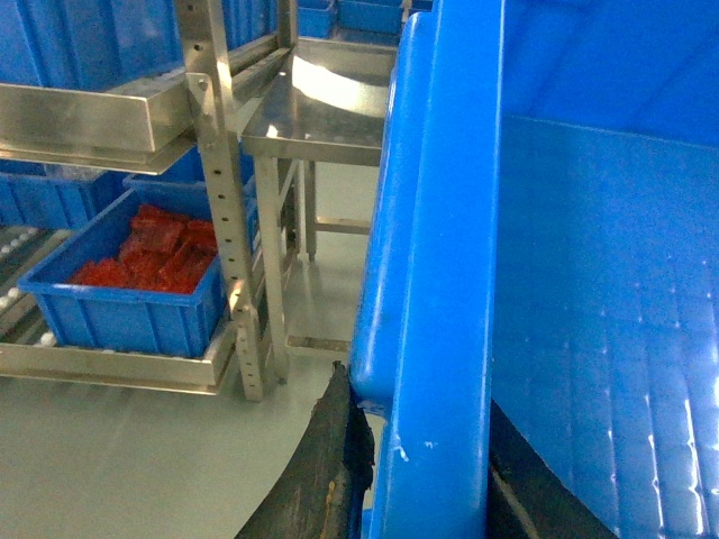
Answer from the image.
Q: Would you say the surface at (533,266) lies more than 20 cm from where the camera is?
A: yes
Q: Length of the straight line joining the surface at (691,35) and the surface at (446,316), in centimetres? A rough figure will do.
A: 28 cm
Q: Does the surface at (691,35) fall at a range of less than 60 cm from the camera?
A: yes
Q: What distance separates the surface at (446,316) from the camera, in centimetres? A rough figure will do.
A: 7 cm
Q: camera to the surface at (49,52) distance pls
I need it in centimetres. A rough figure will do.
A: 55 cm
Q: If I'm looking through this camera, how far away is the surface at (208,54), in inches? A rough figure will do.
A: 26 in
